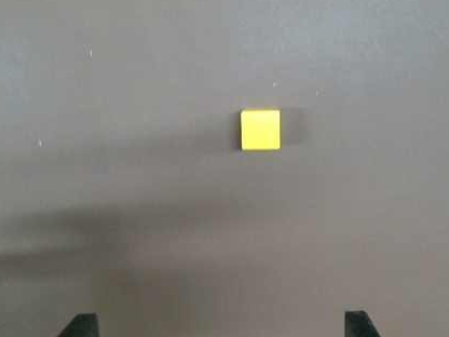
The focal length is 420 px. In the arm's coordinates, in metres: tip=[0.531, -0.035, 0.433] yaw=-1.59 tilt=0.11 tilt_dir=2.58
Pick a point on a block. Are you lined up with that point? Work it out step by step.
Block: pixel (260, 130)
Going straight down, the gripper lands at: (256, 144)
Offset right in the picture: about 0.007 m
Offset up in the picture: about 0.026 m
Picture right, in the arm's axes = (cos(yaw), sin(yaw)) = (cos(-1.59), sin(-1.59)) = (-0.019, -1.000)
Picture up, in the arm's axes = (-sin(yaw), cos(yaw)) = (1.000, -0.019)
Move = offset right * picture right + offset up * picture up = 0.007 * (-0.019, -1.000) + 0.026 * (1.000, -0.019) = (0.026, -0.007) m
New position = tip + move = (0.531, -0.035) + (0.026, -0.007) = (0.557, -0.042) m
Distance to move = sqrt(0.026^2 + (-0.007)^2) = 0.027 m
Lined up (within 0.02 m)? 0.027 >= 0.02, so no
